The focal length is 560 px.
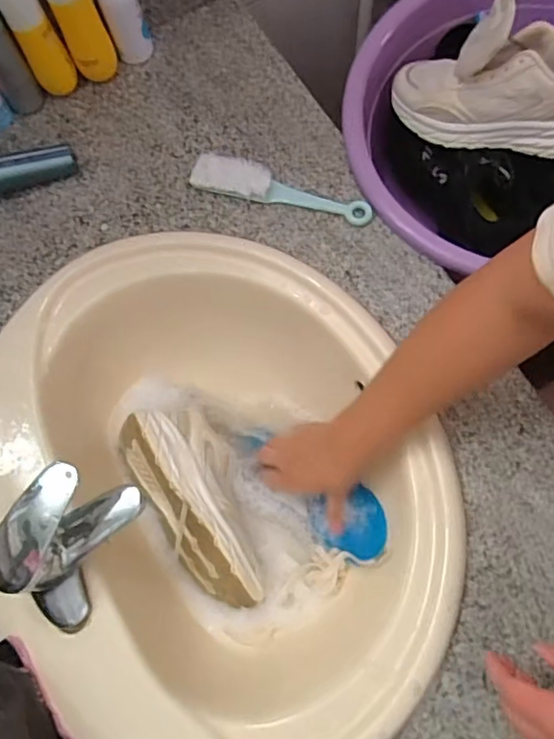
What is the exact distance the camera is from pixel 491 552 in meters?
0.515

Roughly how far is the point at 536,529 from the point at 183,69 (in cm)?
65.6

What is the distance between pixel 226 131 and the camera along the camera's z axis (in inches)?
26.23

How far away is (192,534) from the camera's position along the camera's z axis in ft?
1.935

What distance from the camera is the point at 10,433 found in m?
0.564

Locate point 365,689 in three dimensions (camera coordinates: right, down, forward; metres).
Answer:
(0.076, 0.271, 0.481)

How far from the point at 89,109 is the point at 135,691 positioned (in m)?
0.642

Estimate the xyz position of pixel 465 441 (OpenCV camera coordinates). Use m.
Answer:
(0.182, 0.069, 0.545)

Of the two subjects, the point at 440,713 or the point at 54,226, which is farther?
the point at 54,226

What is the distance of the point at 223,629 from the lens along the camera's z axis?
1.933 feet

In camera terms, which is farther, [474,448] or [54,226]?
[54,226]

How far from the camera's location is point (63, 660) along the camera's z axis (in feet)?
1.606

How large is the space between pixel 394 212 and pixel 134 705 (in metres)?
0.535

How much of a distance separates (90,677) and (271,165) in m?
0.548

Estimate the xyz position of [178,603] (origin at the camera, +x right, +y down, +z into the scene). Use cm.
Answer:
(-10.5, 24.7, 60.2)

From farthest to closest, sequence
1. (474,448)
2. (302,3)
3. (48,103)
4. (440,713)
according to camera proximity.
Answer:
(302,3), (48,103), (474,448), (440,713)

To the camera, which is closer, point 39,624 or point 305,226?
point 39,624

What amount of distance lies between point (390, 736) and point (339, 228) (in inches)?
19.15

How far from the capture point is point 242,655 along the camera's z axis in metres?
0.572

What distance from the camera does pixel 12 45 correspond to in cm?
61.5

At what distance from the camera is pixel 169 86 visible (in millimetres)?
690

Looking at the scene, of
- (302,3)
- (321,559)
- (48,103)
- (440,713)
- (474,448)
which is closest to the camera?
(440,713)

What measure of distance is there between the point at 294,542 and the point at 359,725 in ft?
0.635
